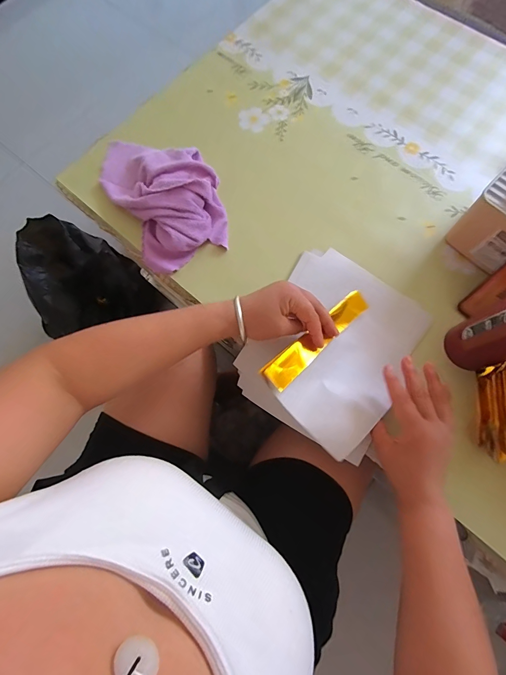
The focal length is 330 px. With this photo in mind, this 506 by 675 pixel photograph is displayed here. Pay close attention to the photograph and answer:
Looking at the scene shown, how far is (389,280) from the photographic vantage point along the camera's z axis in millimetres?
521

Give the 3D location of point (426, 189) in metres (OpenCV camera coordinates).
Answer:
(0.289, -0.248, 0.548)

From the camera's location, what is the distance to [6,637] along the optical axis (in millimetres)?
163

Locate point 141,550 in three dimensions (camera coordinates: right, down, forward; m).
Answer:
(-0.081, 0.155, 0.238)

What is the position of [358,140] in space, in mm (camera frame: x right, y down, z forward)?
(187, -347, 578)

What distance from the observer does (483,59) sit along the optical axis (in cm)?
62.7

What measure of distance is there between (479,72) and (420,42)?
0.415 ft

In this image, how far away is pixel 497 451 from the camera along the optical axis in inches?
15.71

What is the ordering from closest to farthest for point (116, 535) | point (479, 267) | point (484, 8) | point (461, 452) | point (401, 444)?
point (116, 535) < point (401, 444) < point (461, 452) < point (479, 267) < point (484, 8)

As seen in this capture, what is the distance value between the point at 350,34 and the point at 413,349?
65.8 centimetres

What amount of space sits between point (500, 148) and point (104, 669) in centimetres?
80.9

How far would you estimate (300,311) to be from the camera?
392 mm

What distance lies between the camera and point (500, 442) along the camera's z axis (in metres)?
0.399

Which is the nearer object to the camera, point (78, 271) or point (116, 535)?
point (116, 535)

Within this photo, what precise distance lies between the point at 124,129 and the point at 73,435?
0.530 metres

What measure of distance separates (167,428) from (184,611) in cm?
26.8

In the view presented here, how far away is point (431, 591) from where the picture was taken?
30.8cm

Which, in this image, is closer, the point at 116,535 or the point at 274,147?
the point at 116,535

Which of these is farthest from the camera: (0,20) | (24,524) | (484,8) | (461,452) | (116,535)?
(0,20)

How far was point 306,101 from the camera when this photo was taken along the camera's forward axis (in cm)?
60.7

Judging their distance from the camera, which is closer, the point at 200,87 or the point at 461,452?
the point at 461,452

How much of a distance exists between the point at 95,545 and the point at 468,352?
44.2 centimetres

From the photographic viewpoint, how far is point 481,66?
62.0cm
